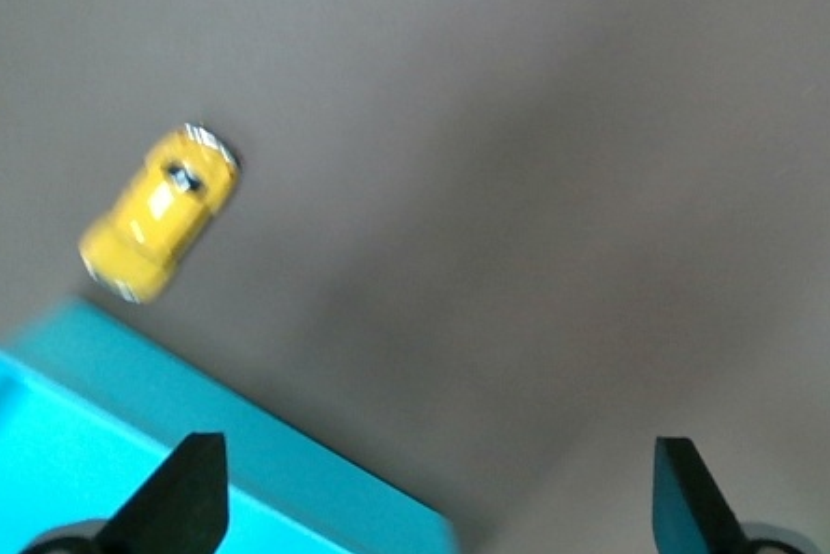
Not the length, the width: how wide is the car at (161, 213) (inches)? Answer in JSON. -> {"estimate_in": 1.7}
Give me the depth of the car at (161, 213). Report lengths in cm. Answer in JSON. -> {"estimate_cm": 35.7}
